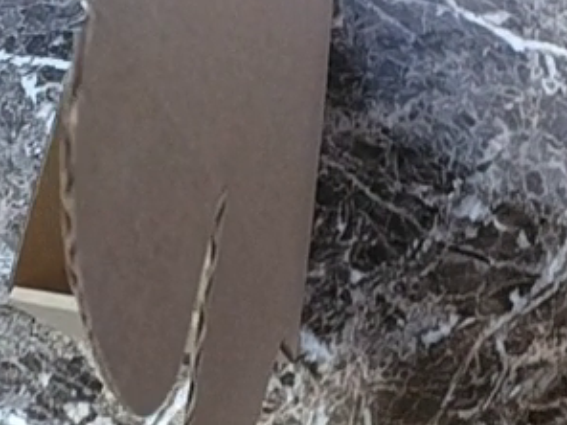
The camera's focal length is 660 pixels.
point <564, 215> depth (from camera): 0.241 m
camera-to-point <489, 20> distance: 0.283 m
point <322, 339> depth value: 0.238 m
point <506, 148> distance from lens: 0.256 m
distance from point <322, 339> to point <564, 215>: 0.104 m
depth reading for point <460, 108>: 0.267 m
